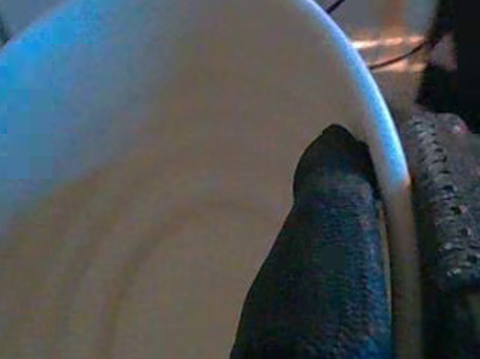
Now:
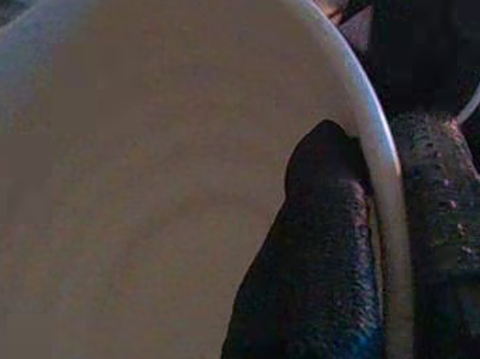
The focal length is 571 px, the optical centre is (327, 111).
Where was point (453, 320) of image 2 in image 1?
on the gripper
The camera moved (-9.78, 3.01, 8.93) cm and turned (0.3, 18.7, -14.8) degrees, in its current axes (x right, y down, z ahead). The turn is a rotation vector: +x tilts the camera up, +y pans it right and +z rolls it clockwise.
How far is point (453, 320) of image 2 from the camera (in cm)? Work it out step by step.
In image 1: it moves with the camera, so can't triangulate
Estimated depth ≈ 5.7 cm
